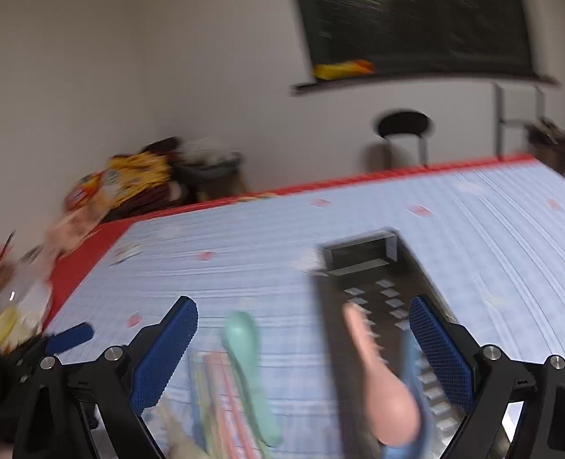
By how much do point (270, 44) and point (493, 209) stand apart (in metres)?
1.135

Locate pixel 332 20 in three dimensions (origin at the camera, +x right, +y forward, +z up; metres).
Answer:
(0.219, 0.997, 0.996)

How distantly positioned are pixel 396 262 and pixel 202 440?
282 mm

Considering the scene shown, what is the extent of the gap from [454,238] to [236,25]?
125.7cm

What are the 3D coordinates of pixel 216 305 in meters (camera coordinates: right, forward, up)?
(-0.085, 0.329, -0.096)

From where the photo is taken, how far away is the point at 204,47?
1.052 m

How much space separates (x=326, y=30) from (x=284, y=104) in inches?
17.27

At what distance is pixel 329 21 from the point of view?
3.280ft

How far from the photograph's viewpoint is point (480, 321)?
20.2 centimetres

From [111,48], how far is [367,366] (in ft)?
4.855

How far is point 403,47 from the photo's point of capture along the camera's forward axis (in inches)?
39.99

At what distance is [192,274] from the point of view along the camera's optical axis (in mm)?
400

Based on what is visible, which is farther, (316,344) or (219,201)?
(219,201)

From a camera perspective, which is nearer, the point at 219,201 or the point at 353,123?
the point at 219,201

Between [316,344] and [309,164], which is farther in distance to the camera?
[309,164]

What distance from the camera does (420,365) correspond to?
0.622 feet

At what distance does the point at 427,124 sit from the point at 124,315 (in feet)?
3.734

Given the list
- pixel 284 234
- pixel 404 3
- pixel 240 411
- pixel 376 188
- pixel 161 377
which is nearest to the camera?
pixel 161 377

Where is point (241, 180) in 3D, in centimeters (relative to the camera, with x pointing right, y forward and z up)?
(-19.8, 126.5, 23.1)

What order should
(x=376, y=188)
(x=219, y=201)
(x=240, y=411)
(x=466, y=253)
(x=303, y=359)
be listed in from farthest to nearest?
1. (x=219, y=201)
2. (x=376, y=188)
3. (x=466, y=253)
4. (x=303, y=359)
5. (x=240, y=411)

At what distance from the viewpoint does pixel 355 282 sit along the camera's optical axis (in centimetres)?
30.5

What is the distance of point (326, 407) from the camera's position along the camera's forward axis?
18.7 cm

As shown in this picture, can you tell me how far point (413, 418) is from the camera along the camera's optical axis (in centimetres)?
14.1
